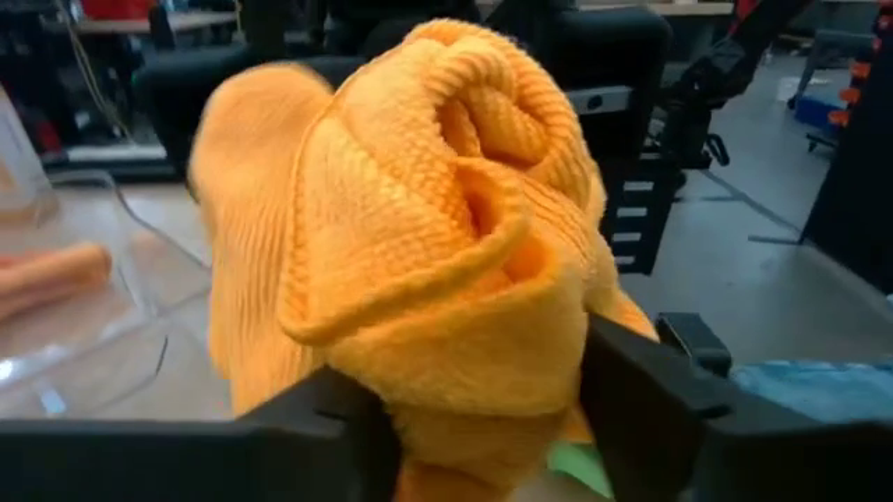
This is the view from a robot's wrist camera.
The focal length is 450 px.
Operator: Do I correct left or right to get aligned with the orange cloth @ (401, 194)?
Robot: left
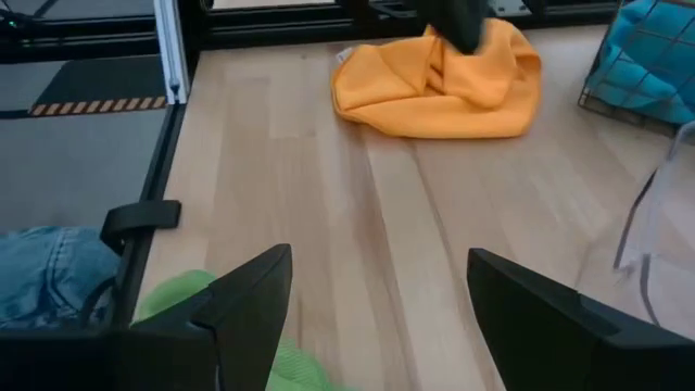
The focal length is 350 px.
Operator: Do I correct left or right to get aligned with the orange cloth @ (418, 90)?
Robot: right
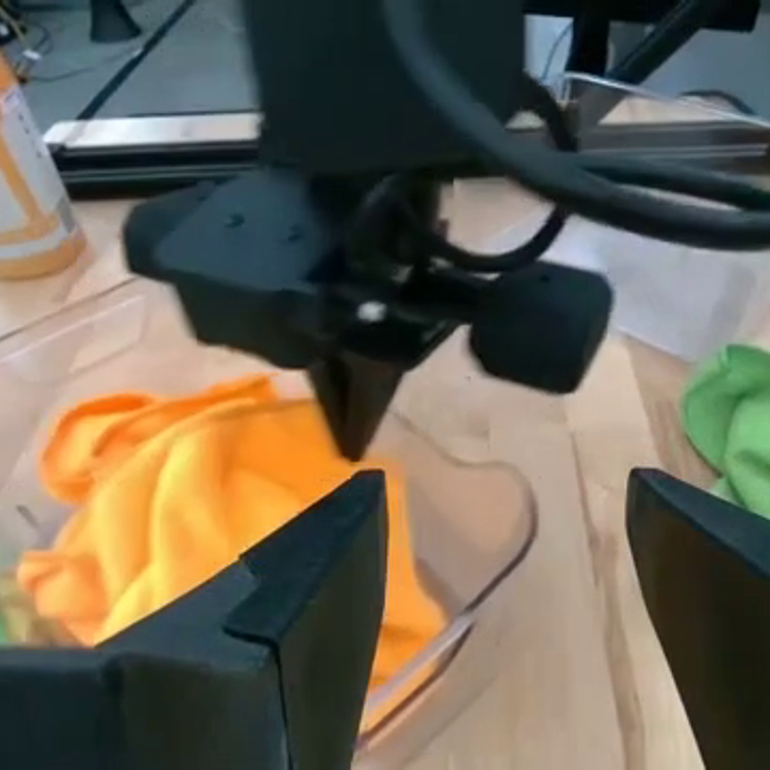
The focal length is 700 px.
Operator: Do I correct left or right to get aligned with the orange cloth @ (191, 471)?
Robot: left
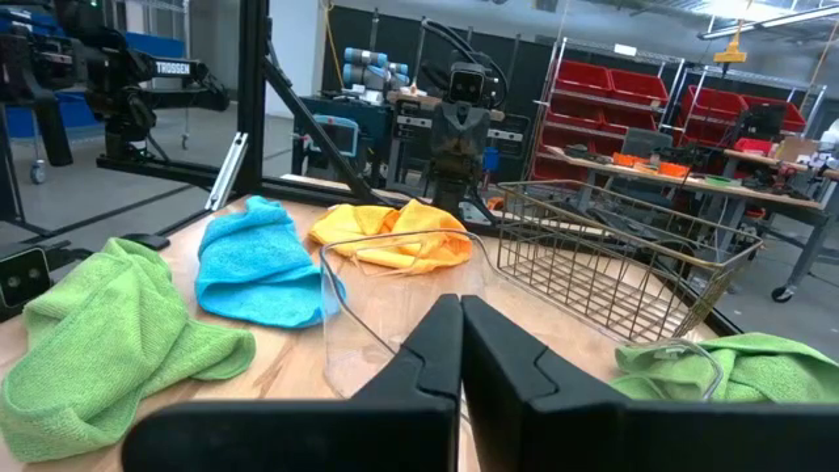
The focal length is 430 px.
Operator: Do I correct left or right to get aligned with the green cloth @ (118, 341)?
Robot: left
